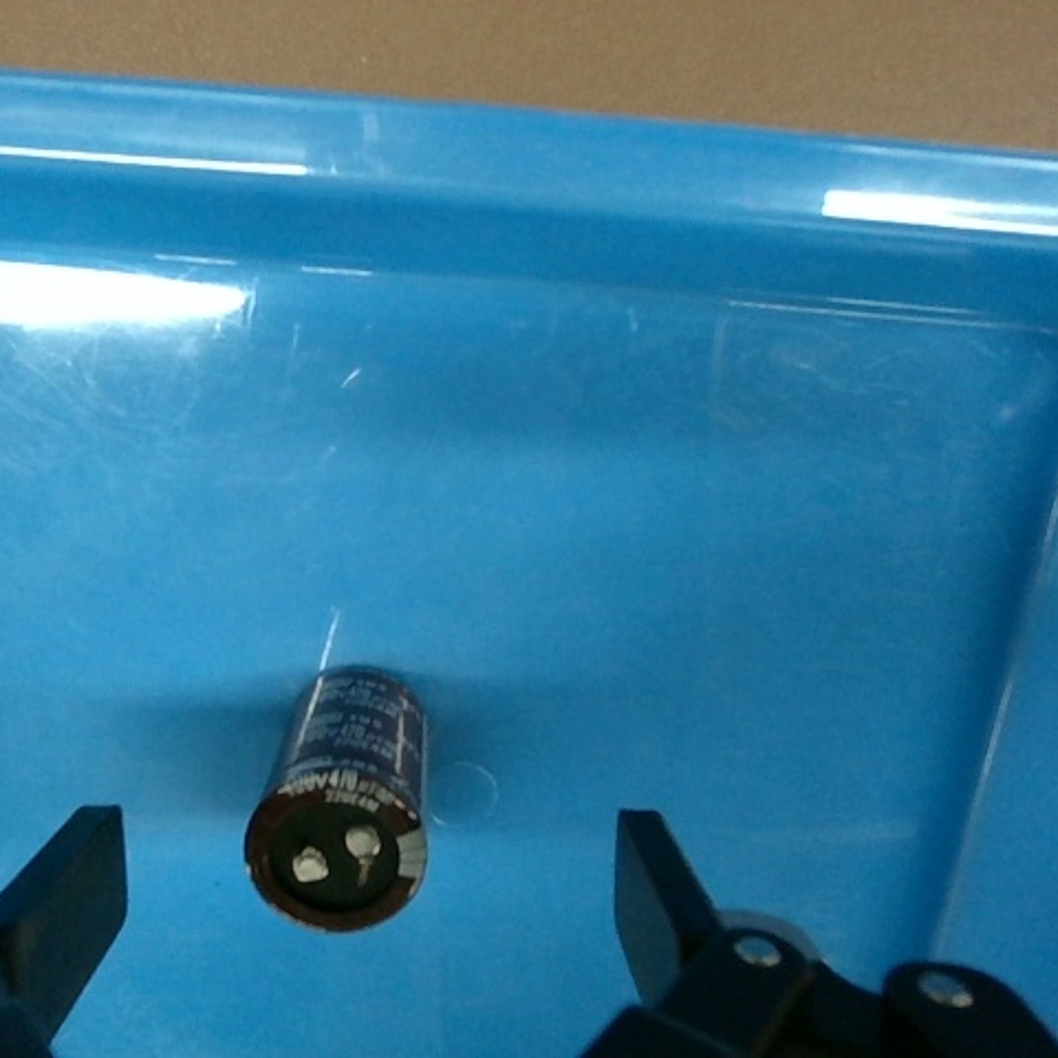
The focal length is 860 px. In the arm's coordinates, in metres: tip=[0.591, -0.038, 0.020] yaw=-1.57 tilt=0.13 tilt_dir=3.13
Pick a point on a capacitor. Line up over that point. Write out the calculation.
Capacitor: at (336, 836)
Where the gripper would land: (370, 861)
Offset right in the picture ≈ -0.003 m
Offset up in the picture ≈ 0.019 m
Picture right, in the arm's axes = (cos(yaw), sin(yaw)) = (cos(-1.57), sin(-1.57)) = (0.001, -1.000)
Picture up, in the arm's axes = (-sin(yaw), cos(yaw)) = (1.000, 0.001)
Move = offset right · picture right + offset up · picture up = -0.003 · (0.001, -1.000) + 0.019 · (1.000, 0.001) = (0.019, 0.003) m
Goal = tip + move = (0.591, -0.038) + (0.019, 0.003) = (0.610, -0.035) m
Length of the move = √(0.019² + 0.003²) = 0.019 m
Lined up before the move (within 0.02 m)? 0.019 < 0.02, so yes
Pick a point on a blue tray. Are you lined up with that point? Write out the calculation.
Blue tray: at (684, 446)
Where the gripper would land: (370, 861)
Offset right in the picture ≈ 0.064 m
Offset up in the picture ≈ 0.077 m
Picture right, in the arm's axes = (cos(yaw), sin(yaw)) = (cos(-1.57), sin(-1.57)) = (0.001, -1.000)
Picture up, in the arm's axes = (-sin(yaw), cos(yaw)) = (1.000, 0.001)
Move = offset right · picture right + offset up · picture up = 0.064 · (0.001, -1.000) + 0.077 · (1.000, 0.001) = (0.077, -0.064) m
Goal = tip + move = (0.591, -0.038) + (0.077, -0.064) = (0.668, -0.102) m
Length of the move = √(0.077² + (-0.064)²) = 0.100 m
Lined up (within 0.02 m)? 0.100 ≥ 0.02, so no
